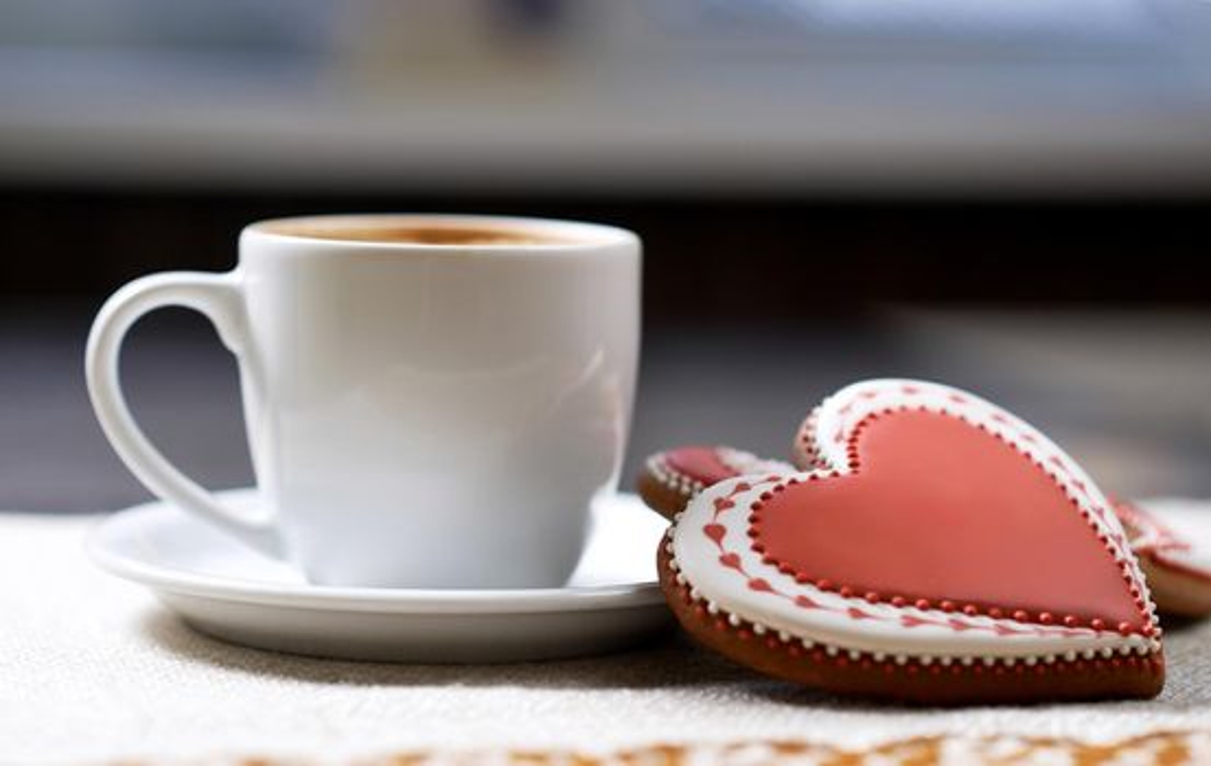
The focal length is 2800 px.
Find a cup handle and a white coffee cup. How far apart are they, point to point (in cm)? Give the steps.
Cup handle: pixel (114, 403), depth ≈ 58.4 cm
White coffee cup: pixel (410, 390), depth ≈ 54.8 cm
Gap across the image ≈ 6.4 cm
Depth gap = 58.4 − 54.8 = 3.6 cm
Straight-line distance = √(gap across the image² + depth gap²) = √(6.4² + 3.6²) = 7.3 cm
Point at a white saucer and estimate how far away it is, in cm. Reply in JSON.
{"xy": [390, 613], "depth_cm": 52.2}
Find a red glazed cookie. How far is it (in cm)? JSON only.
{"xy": [918, 561], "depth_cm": 50.5}
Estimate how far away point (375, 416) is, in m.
0.551
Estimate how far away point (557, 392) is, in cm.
56.0
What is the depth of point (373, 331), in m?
0.547
